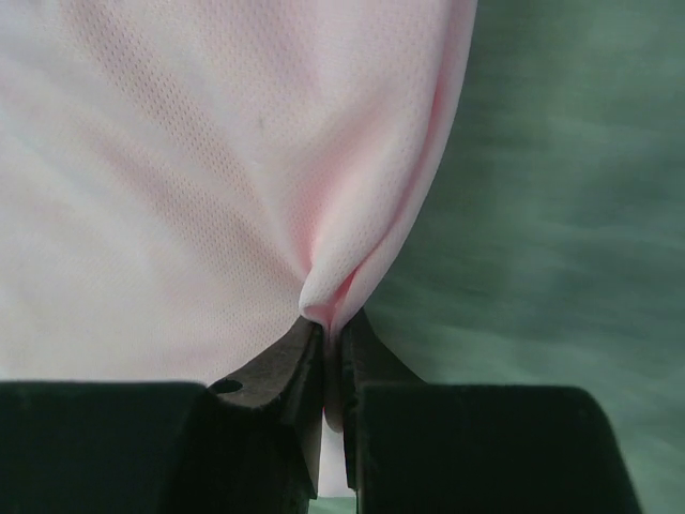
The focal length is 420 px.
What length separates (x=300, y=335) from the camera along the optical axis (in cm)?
10.6

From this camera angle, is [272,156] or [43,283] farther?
[43,283]

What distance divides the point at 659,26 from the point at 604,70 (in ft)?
0.040

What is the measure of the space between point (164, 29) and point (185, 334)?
0.360 ft

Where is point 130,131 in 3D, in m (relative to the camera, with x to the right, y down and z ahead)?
(-0.072, -0.040, 0.135)

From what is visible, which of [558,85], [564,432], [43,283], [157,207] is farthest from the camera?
[43,283]

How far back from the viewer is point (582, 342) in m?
0.134

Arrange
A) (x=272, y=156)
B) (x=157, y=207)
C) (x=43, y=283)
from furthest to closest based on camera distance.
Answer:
(x=43, y=283) > (x=157, y=207) > (x=272, y=156)

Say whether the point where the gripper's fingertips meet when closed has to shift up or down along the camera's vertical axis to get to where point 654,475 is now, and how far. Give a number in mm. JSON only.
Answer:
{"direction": "down", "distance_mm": 63}

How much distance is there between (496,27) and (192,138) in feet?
0.303

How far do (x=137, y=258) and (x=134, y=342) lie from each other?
0.044 m

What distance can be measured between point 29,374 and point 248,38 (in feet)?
0.666

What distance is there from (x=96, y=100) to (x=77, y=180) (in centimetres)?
3.3

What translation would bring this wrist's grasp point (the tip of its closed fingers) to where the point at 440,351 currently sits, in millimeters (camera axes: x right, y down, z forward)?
(38, 16, 3)

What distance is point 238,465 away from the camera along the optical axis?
4.6cm

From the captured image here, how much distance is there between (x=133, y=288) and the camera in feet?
0.544

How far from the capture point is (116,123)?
13.5cm

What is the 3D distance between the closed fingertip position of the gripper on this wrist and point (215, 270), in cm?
4.5

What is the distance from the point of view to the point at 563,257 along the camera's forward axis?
12.2cm

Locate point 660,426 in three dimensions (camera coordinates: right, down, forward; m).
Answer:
(0.105, 0.058, 0.141)

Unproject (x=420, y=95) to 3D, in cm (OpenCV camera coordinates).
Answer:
(1.7, -3.9, 10.3)

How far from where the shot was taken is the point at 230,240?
144 millimetres

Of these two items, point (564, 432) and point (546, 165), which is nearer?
point (564, 432)

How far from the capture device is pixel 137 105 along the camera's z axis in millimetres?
130

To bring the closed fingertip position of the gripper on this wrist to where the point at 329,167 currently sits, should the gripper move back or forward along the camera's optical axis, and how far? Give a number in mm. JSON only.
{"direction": "back", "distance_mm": 27}

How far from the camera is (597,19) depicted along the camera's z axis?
0.092 meters

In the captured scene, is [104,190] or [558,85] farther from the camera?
[104,190]
